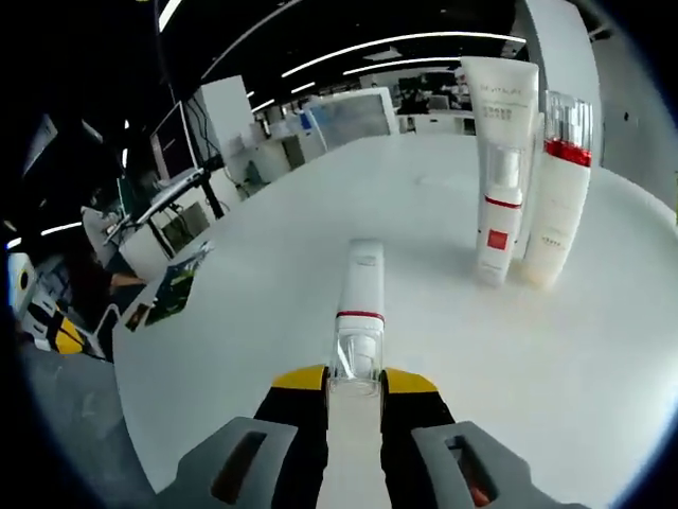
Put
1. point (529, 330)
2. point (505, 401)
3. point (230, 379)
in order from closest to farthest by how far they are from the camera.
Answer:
point (505, 401), point (529, 330), point (230, 379)

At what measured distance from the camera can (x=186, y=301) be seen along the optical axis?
0.25 meters

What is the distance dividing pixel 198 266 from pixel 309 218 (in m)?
0.21

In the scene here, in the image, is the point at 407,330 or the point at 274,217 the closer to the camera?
the point at 407,330

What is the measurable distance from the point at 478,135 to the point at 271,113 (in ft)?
20.13

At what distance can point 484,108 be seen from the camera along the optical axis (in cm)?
10.9

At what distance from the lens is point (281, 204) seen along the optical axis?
0.43m

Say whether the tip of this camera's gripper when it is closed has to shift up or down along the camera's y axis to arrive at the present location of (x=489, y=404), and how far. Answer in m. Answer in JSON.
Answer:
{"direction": "down", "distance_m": 0.033}

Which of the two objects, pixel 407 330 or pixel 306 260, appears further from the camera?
pixel 306 260

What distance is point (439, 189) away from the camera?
33.7cm

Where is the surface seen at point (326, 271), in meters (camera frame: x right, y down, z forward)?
(-0.027, 0.006, 0.235)

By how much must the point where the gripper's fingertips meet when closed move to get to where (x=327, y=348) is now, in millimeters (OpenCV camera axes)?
(-31, 8, 38)

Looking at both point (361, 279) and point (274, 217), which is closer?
point (361, 279)

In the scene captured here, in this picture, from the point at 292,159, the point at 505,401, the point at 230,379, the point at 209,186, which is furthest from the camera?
the point at 292,159

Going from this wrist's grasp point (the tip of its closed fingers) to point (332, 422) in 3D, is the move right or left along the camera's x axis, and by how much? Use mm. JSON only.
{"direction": "left", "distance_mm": 25}

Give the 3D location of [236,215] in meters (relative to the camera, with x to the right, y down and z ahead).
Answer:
(-0.267, -0.116, 0.459)

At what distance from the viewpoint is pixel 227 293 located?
246 millimetres

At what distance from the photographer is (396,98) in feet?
14.23

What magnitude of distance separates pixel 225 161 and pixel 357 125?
3.79 m

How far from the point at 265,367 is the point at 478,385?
160mm

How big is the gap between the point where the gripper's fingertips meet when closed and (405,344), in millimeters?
38

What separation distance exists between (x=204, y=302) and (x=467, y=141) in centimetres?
83.6

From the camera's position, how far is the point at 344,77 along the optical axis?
4355 mm

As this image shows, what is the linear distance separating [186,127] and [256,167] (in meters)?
3.50

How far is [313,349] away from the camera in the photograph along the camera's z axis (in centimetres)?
16.7

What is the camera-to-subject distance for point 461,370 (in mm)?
128

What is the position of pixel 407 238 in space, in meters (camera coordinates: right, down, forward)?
(0.062, -0.032, 0.252)
